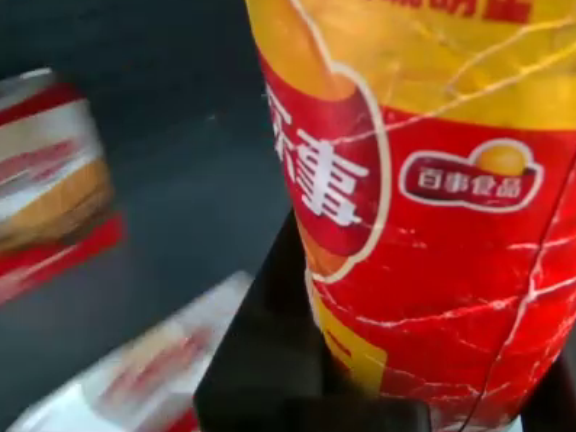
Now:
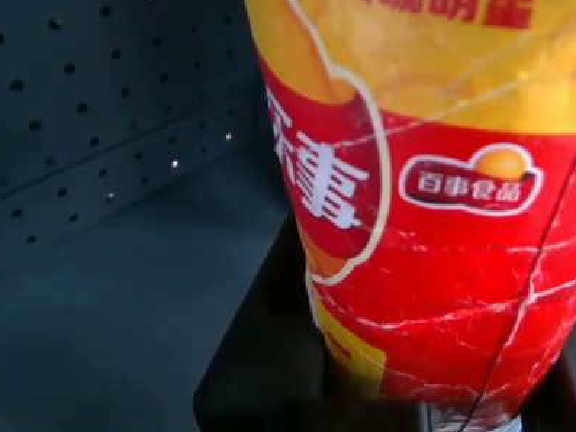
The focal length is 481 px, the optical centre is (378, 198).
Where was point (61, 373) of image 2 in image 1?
[176, 238]
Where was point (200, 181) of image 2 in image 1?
[255, 145]
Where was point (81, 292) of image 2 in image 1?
[184, 200]
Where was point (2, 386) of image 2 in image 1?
[144, 242]
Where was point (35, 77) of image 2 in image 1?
[167, 65]
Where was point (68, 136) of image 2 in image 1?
[180, 103]
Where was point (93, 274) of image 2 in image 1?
[190, 192]
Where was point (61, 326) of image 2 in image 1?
[174, 217]
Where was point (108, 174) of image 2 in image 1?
[199, 132]
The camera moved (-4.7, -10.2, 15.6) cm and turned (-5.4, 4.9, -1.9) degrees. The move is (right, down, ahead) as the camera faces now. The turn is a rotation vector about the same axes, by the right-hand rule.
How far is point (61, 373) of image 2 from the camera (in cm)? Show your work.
In image 1: (176, 238)
Lens distortion: small
Corrected for the turn = (176, 238) rotated by (5.4, -4.9, 1.9) degrees = (126, 186)
Disparity in y = 186 - 373 = -187 px
Pixels from centre = 186 - 198 = -12 px
Depth = (focal length * move down - pixels from centre * move ahead) / disparity = (481 * (-10.2) - (-12) * 15.6) / (-187) = (-4906.2 - (-187.2)) / (-187) = -4719 / (-187) = 25.2 cm
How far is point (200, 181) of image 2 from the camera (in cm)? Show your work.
In image 1: (255, 145)
Lens distortion: small
Corrected for the turn = (255, 145) rotated by (5.4, -4.9, 1.9) degrees = (210, 91)
Disparity in y = 91 - 181 = -90 px
Pixels from centre = 91 - 198 = -107 px
Depth = (focal length * move down - pixels from centre * move ahead) / disparity = (481 * (-10.2) - (-107) * 15.6) / (-90) = (-4906.2 - (-1669.2)) / (-90) = -3237 / (-90) = 36.0 cm
